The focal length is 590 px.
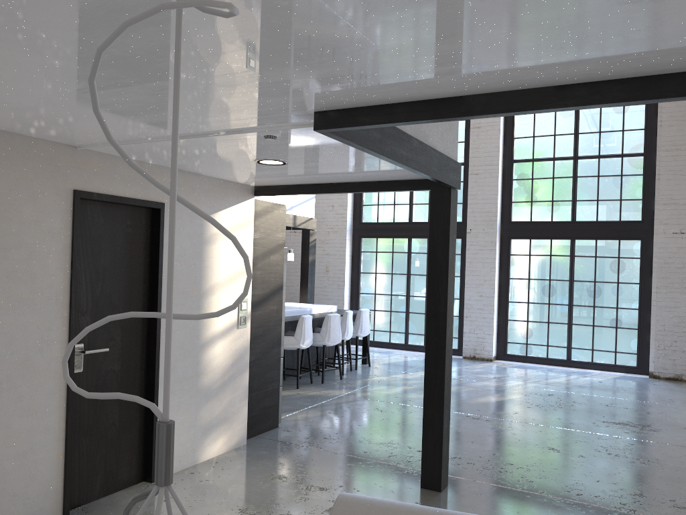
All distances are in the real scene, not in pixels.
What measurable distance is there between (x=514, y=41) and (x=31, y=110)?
7.27ft

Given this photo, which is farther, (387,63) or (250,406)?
(250,406)

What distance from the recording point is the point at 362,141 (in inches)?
116

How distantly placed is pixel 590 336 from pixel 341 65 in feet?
30.6

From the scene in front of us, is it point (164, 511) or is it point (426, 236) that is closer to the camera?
point (164, 511)

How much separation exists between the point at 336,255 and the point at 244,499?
828 centimetres

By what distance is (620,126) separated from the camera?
9.95 m

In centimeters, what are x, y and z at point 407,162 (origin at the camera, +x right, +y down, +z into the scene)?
(38, -61, 349)

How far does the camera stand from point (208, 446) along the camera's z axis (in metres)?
4.81

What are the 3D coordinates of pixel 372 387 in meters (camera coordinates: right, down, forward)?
(0.40, 1.61, 7.91)

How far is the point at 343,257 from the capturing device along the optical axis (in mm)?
12022

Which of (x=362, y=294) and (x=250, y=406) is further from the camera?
(x=362, y=294)

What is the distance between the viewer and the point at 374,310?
12.0m

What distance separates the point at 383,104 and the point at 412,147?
1100 millimetres

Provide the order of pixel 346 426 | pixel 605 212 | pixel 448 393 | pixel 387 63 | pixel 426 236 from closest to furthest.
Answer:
pixel 387 63, pixel 448 393, pixel 346 426, pixel 605 212, pixel 426 236

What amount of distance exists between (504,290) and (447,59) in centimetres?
926

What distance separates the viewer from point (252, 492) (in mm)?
4158

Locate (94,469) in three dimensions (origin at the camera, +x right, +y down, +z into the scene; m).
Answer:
(-1.64, 1.33, 3.91)

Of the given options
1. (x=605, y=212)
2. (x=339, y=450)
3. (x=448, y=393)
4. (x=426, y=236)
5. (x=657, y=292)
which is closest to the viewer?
(x=448, y=393)

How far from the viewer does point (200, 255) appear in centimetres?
467

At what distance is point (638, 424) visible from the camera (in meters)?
6.44

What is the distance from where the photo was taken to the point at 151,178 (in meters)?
0.42

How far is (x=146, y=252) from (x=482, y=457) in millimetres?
3247
